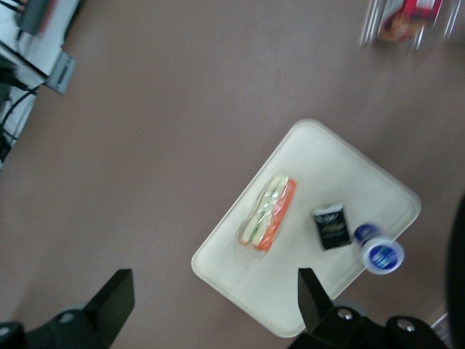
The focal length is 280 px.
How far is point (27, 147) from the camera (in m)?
0.591
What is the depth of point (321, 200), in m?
0.507
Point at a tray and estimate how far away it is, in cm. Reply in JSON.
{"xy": [330, 171], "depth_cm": 49.4}
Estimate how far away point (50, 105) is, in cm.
56.1
